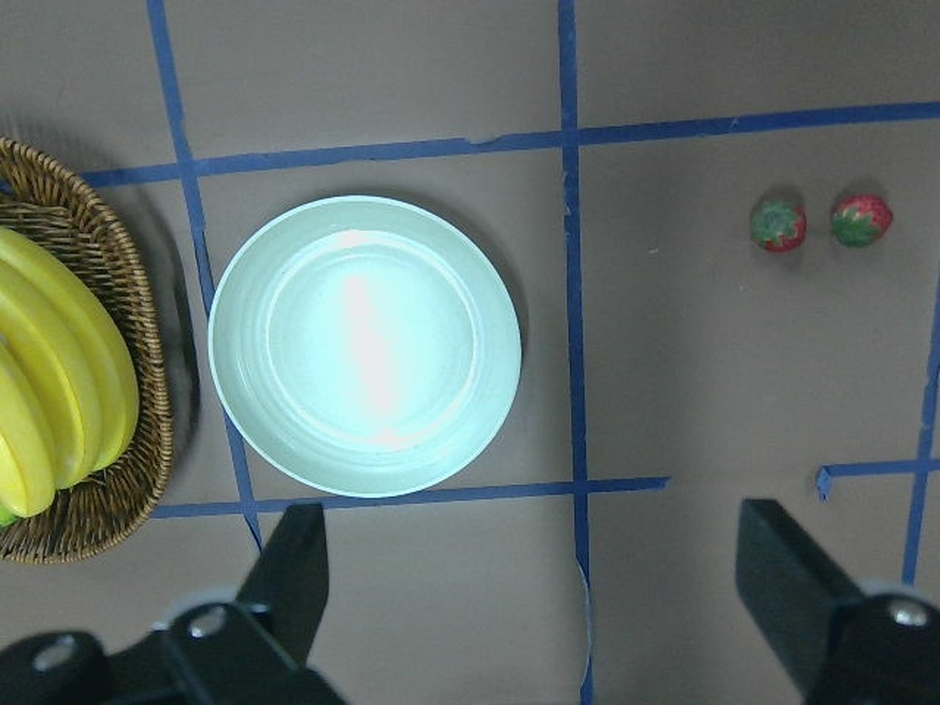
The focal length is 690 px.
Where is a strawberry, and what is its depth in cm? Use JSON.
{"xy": [862, 216], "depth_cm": 40.5}
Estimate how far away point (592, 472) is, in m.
0.484
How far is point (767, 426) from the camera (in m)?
0.472
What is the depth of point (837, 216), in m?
0.415
